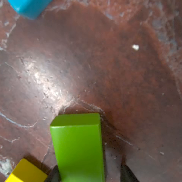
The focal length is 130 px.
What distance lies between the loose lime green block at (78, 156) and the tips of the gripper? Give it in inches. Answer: approx. 1 in
